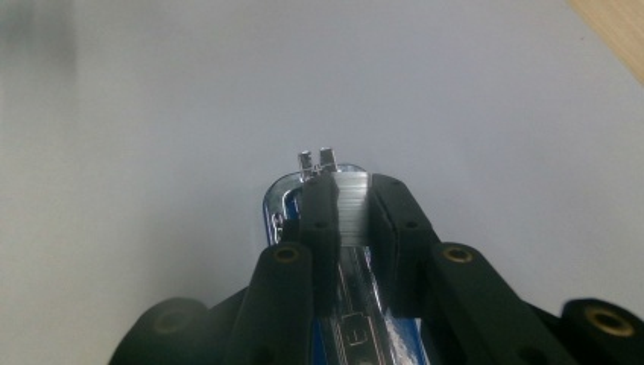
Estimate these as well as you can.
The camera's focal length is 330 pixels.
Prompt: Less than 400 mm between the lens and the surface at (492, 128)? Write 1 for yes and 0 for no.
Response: 1

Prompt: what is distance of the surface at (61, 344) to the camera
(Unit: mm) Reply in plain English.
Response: The camera is 146 mm from the surface at (61, 344).

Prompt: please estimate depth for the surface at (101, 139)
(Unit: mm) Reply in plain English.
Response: Somewhere near 193 mm.

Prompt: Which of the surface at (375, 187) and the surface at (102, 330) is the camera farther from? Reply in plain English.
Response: The surface at (102, 330) is more distant.

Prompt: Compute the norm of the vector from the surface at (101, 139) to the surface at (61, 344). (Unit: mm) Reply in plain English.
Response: It's about 109 mm.

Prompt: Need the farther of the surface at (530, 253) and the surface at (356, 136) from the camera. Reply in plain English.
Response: It would be the surface at (356, 136).

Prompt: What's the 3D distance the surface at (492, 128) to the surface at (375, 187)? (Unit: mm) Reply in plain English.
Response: 126 mm

